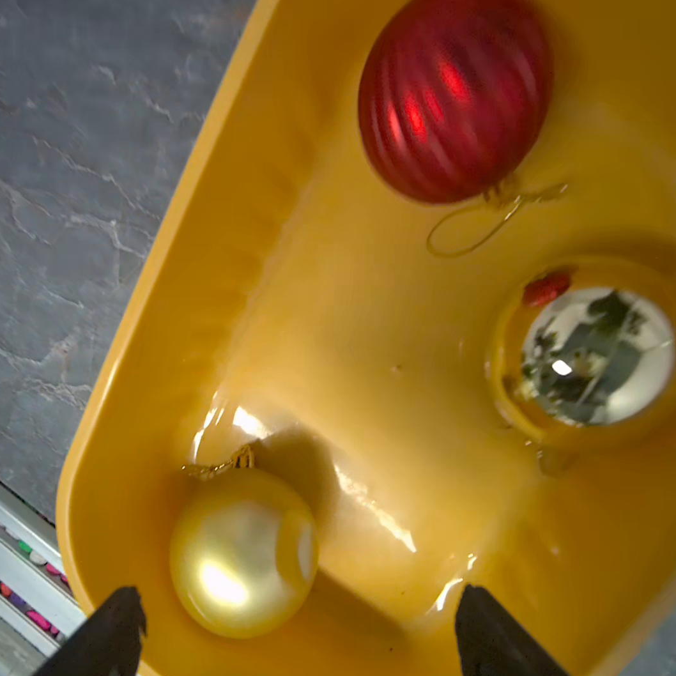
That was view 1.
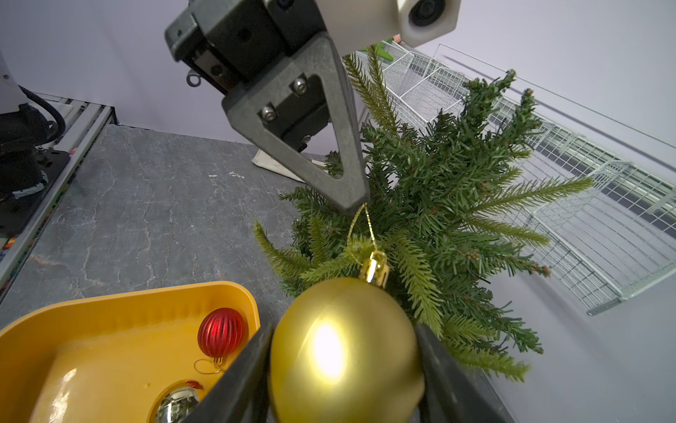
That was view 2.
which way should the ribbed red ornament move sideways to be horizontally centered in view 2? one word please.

Right

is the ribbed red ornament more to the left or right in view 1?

Right

